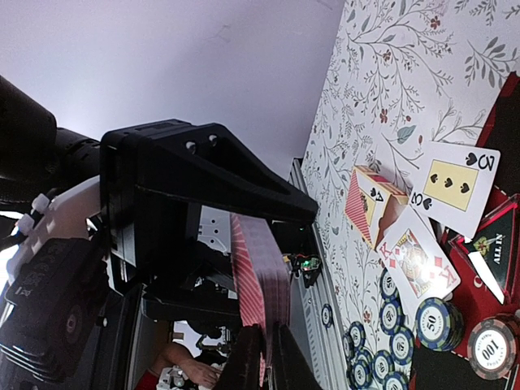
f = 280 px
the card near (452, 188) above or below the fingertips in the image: Above.
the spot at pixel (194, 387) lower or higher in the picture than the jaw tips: Lower.
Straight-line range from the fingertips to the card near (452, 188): 18 cm.
